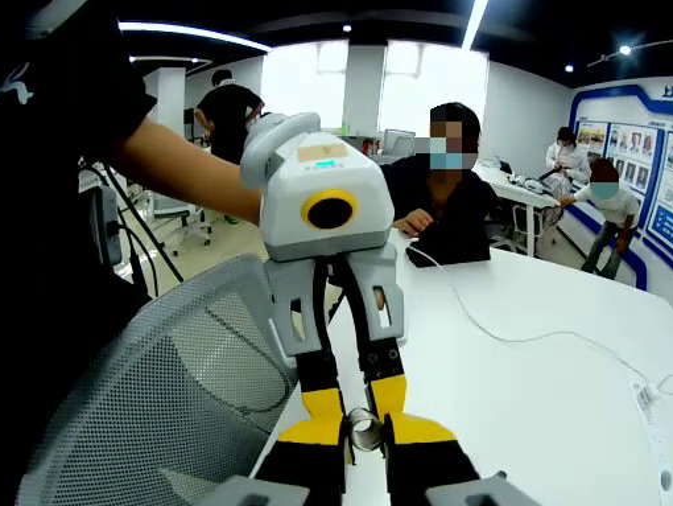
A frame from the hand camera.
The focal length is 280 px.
### I'd like to know which is nearer the camera: the surface at 265,85 or the surface at 450,91.
1) the surface at 450,91
2) the surface at 265,85
1) the surface at 450,91

### I'd like to know which is nearer the camera: the surface at 536,241 or the surface at 199,87.
1) the surface at 199,87
2) the surface at 536,241
2) the surface at 536,241

### I'd like to know which is nearer the camera: the surface at 455,267 or the surface at 474,448.
1) the surface at 455,267
2) the surface at 474,448
2) the surface at 474,448

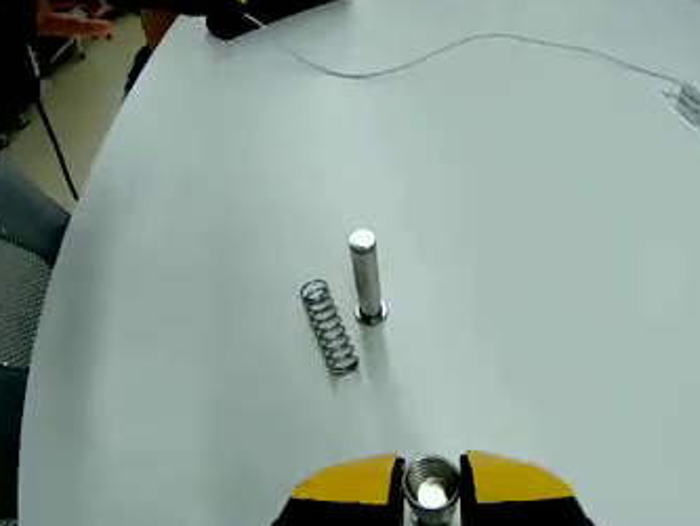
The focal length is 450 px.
### I'd like to know which is nearer the camera: the surface at 289,266 or the surface at 690,436.
1) the surface at 289,266
2) the surface at 690,436
2) the surface at 690,436

### I'd like to know which is nearer the camera: the surface at 570,375 or the surface at 383,495.
1) the surface at 383,495
2) the surface at 570,375
1) the surface at 383,495

### I'd like to know which is nearer the camera: the surface at 99,226 or the surface at 162,503.
1) the surface at 99,226
2) the surface at 162,503
2) the surface at 162,503

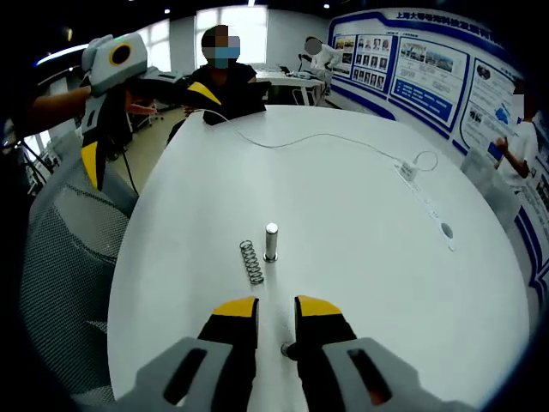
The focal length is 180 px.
### I'd like to know which is nearer the camera: the surface at 343,105 or the surface at 274,286.
1) the surface at 343,105
2) the surface at 274,286
2) the surface at 274,286

### I'd like to know which is nearer the camera: the surface at 259,190 or the surface at 339,139.
1) the surface at 339,139
2) the surface at 259,190
2) the surface at 259,190

### I'd like to know which is nearer the camera: the surface at 310,77 or the surface at 371,88.
1) the surface at 371,88
2) the surface at 310,77
2) the surface at 310,77

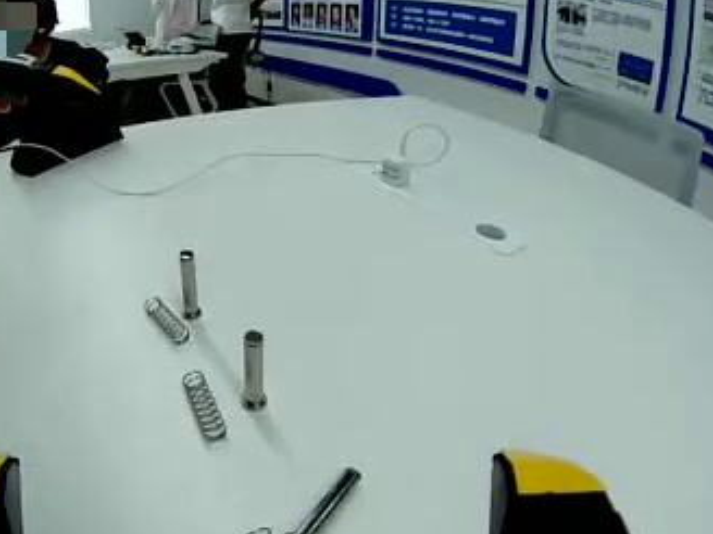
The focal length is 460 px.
### I'd like to know which is nearer the camera: the surface at 570,376 or the surface at 520,94.
1) the surface at 570,376
2) the surface at 520,94
1) the surface at 570,376

### I'd like to know which is nearer the camera: the surface at 283,1 or the surface at 361,16.
1) the surface at 361,16
2) the surface at 283,1
1) the surface at 361,16

### I'd like to know which is nearer the camera: the surface at 348,29 or the surface at 109,281.
1) the surface at 109,281
2) the surface at 348,29
1) the surface at 109,281

